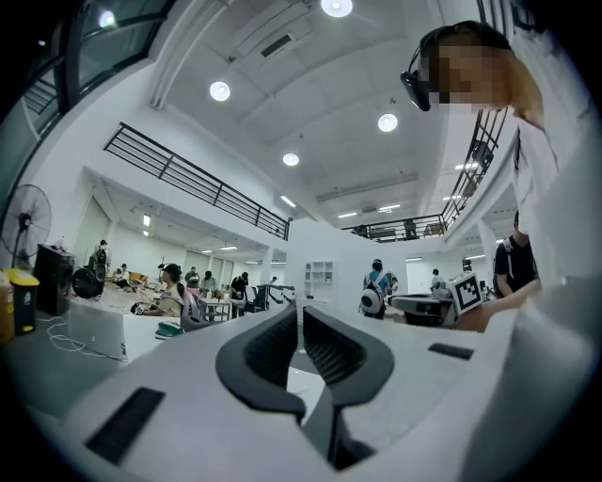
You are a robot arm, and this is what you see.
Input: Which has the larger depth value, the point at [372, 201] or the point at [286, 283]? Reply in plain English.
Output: Given the point at [372, 201] and the point at [286, 283], the farther one from the lens is the point at [372, 201].
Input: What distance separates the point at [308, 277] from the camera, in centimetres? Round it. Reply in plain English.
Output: From where the picture was taken, the point at [308, 277] is about 443 centimeters away.
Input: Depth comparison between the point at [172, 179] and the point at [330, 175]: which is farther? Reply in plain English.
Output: As for the point at [172, 179] and the point at [330, 175], the farther away is the point at [330, 175].
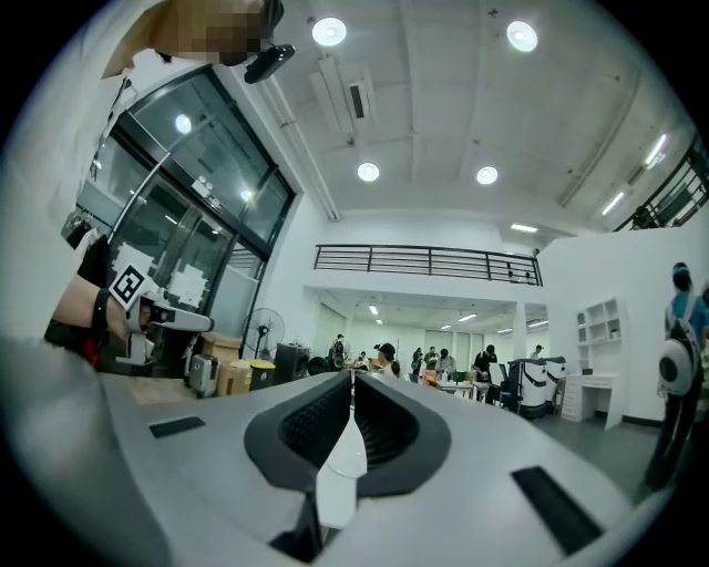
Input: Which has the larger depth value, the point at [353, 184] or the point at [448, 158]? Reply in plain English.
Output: Given the point at [353, 184] and the point at [448, 158], the farther one from the lens is the point at [353, 184].
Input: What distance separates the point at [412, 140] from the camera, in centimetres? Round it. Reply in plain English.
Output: From where the picture was taken, the point at [412, 140] is about 324 centimeters away.
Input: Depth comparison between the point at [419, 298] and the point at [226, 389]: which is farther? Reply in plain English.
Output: As for the point at [419, 298] and the point at [226, 389], the farther away is the point at [419, 298].
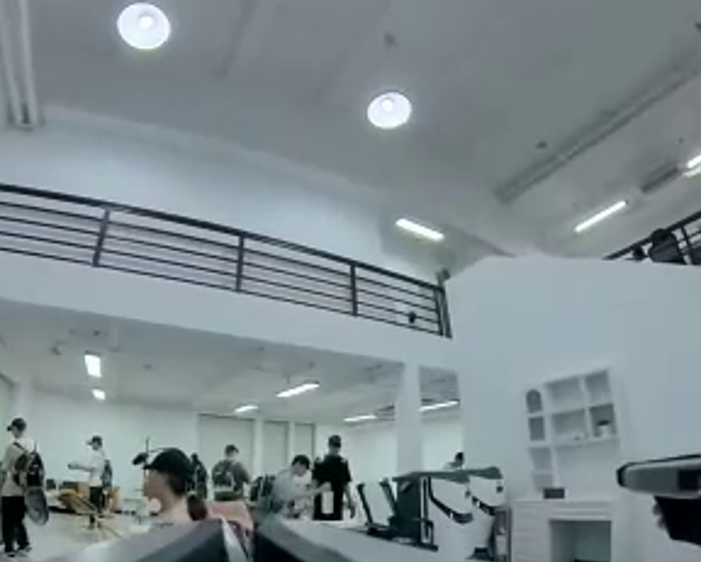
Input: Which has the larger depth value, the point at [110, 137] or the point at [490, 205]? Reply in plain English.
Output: Given the point at [110, 137] and the point at [490, 205], the farther one from the lens is the point at [490, 205].
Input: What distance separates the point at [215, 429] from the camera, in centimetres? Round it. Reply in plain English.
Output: From where the picture was taken, the point at [215, 429] is about 614 centimeters away.
